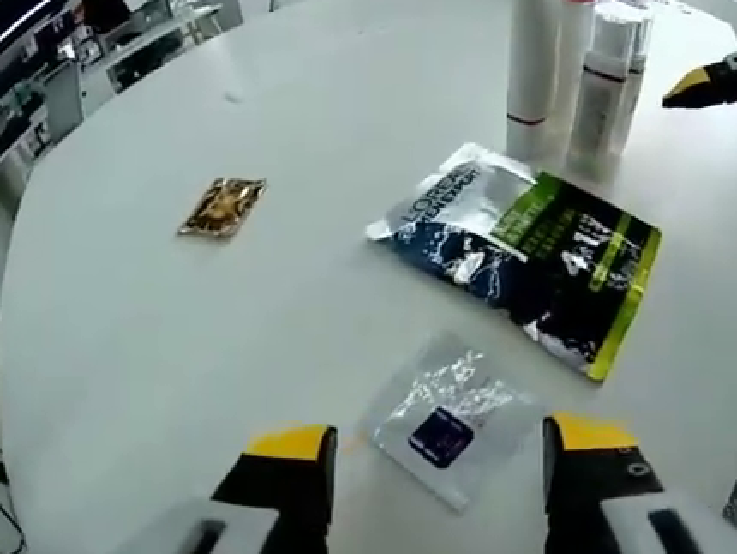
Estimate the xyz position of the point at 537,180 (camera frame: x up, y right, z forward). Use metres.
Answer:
(0.066, 0.115, 0.222)

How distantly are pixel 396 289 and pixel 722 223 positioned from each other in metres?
0.26

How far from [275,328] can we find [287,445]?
0.358 ft

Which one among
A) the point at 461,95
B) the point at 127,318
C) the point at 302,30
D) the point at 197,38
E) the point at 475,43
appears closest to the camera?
the point at 127,318

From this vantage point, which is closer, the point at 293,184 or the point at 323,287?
the point at 323,287

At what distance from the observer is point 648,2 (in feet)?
2.18

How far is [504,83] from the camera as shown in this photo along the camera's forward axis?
1.053 ft

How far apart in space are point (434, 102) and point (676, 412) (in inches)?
12.58

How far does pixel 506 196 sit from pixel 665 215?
12.3 centimetres

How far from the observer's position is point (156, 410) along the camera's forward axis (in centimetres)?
18.2

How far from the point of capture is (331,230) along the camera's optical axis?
0.773 feet

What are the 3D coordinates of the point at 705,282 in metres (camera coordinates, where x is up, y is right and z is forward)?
(-0.007, 0.210, 0.154)

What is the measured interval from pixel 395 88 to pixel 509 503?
0.37 m

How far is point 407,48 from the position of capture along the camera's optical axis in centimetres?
41.8

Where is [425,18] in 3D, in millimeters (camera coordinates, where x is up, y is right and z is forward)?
(452, 86, 510)

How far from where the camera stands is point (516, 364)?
0.16 meters

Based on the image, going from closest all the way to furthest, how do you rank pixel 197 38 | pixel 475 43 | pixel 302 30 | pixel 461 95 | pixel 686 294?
pixel 686 294 < pixel 461 95 < pixel 475 43 < pixel 302 30 < pixel 197 38

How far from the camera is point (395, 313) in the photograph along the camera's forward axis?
0.19 metres

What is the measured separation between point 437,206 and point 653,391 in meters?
0.17

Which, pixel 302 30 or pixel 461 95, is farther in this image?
pixel 302 30

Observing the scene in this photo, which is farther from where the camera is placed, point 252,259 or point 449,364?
point 252,259

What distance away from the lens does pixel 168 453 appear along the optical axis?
165 mm

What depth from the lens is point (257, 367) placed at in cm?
18.8
